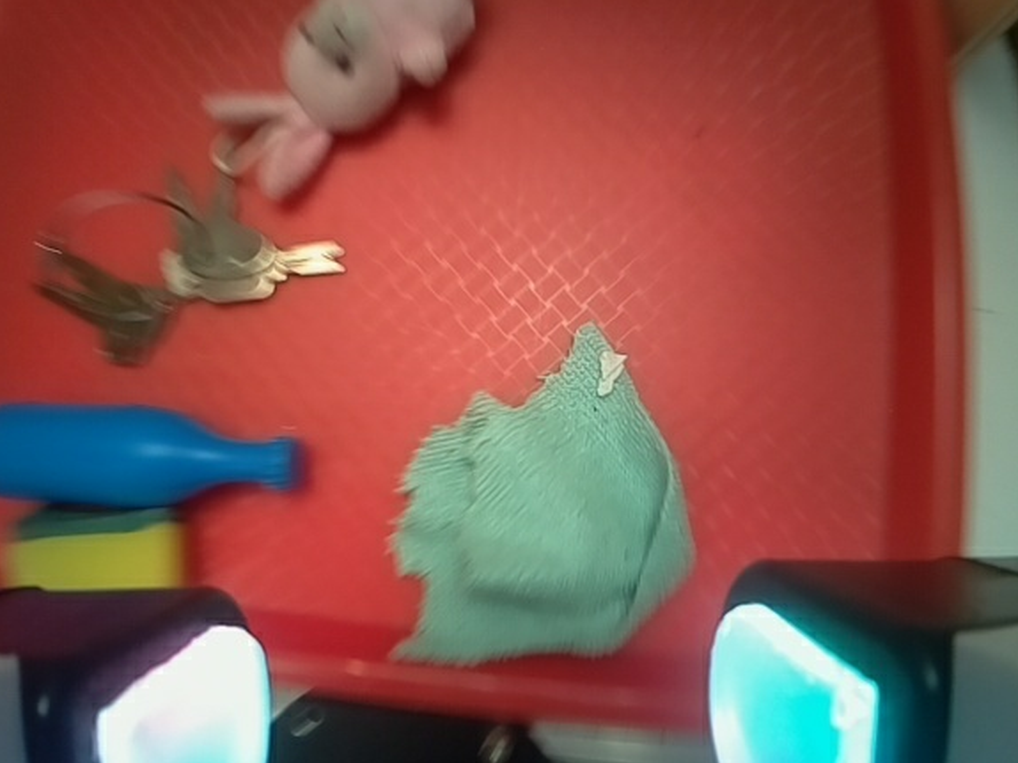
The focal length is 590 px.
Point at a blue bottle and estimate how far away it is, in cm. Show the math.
Location: (46, 453)
Edge pixels: (132, 507), (134, 407)
Size in pixels = √((134 - 132)² + (507 - 407)²) = 100 px
Physical size ≈ 3.2 cm
Depth = focal length × physical size / size in pixels = 590 × 3.2 / 100 = 18.9 cm
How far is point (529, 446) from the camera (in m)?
0.179
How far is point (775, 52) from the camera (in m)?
0.201
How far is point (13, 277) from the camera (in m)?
0.207
